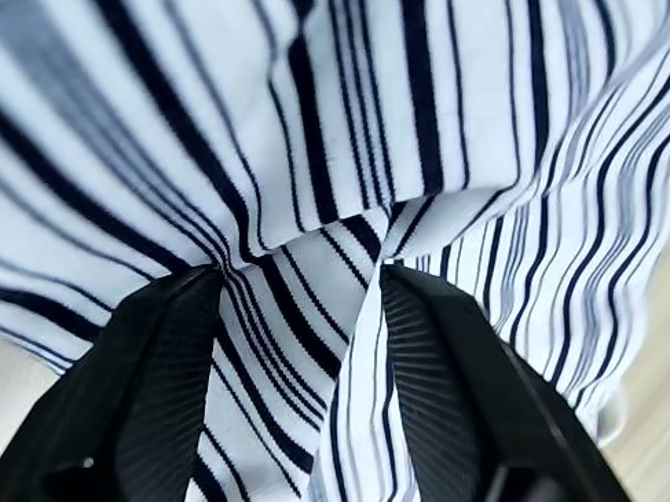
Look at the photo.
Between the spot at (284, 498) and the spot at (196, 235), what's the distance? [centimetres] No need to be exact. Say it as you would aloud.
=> Eight centimetres
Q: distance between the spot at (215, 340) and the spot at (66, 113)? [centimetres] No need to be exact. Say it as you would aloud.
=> Six centimetres
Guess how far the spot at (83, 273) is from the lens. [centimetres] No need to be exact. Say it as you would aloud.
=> Eight centimetres
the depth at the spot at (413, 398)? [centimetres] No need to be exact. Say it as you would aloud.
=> Eight centimetres
